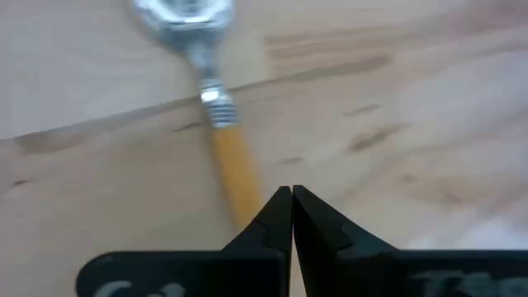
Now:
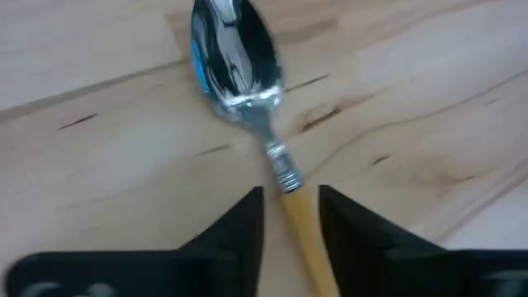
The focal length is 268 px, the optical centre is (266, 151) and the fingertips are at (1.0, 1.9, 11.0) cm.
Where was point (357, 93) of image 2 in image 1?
[397, 122]
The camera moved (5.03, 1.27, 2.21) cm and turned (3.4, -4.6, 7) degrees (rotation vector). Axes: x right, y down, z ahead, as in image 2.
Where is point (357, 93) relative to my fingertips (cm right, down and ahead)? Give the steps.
Match in image 1: (397, 122)
Lens distortion: small
Corrected for the turn = (397, 122) rotated by (-3.4, 4.6, -7) degrees = (420, 119)
Parallax in x = 420 − 357 = 63 px
Pixels from centre = 420 − 266 = 154 px
Depth = (focal length × move right − pixels from centre × move ahead) ÷ parallax = (268 × 5.03 − 154 × 2.21) ÷ 63 = (1348.04 − 340.34) ÷ 63 = 1007.7 ÷ 63 = 16.0 cm
Right of the camera = (x − centre x) × depth ÷ focal length = (357 − 266) × 16.0 ÷ 268 = 5.4 cm
Down from the camera = (y − centre y) × depth ÷ focal length = (93 − 151) × 16.0 ÷ 268 = -3.5 cm
Offset = (right, down, depth) − fingertips = (5.4, -3.5, 16.0) − (1.0, 1.9, 11.0) = (4.4, -5.4, 5.0) cm
Between the fingers? no
